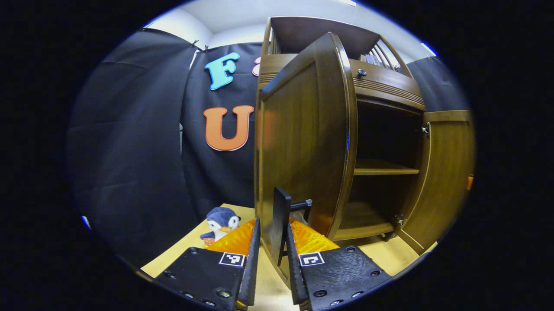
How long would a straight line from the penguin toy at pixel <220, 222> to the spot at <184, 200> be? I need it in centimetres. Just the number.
54
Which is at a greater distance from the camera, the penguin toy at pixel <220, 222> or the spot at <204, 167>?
spot at <204, 167>
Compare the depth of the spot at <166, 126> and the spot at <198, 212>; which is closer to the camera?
spot at <166, 126>
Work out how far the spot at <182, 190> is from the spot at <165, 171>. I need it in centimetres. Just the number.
17
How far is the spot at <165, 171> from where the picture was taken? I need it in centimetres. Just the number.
56
